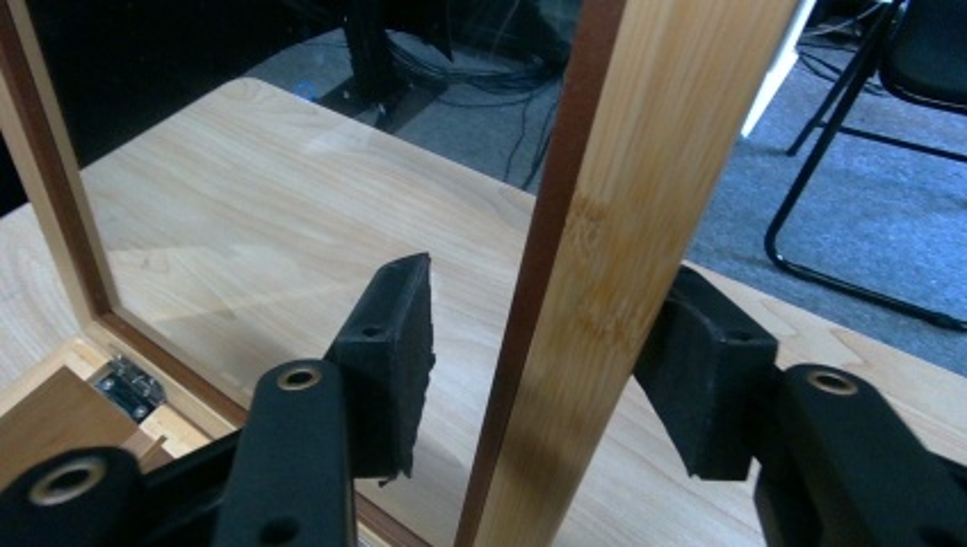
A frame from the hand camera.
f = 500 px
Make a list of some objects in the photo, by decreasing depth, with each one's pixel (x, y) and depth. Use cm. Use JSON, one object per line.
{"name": "black cable", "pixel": [813, 62], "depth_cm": 148.2}
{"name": "black folding chair", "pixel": [917, 49], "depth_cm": 73.7}

